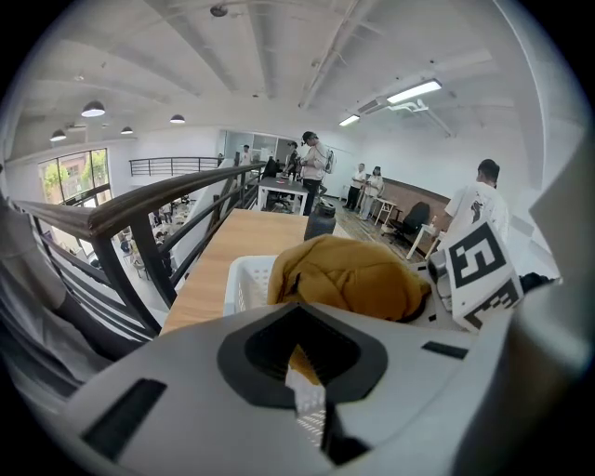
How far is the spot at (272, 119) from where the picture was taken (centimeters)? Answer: About 448.2 centimeters from the camera.
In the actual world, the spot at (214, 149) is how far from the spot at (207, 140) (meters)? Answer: roughly 0.448 meters
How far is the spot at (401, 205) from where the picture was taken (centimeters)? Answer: Maybe 332.9 centimeters.
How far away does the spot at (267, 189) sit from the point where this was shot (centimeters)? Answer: The spot at (267, 189) sits about 202.1 centimeters away.
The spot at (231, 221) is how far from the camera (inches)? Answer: Roughly 31.3 inches from the viewpoint.
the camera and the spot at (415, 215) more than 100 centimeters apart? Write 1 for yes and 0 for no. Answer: 1
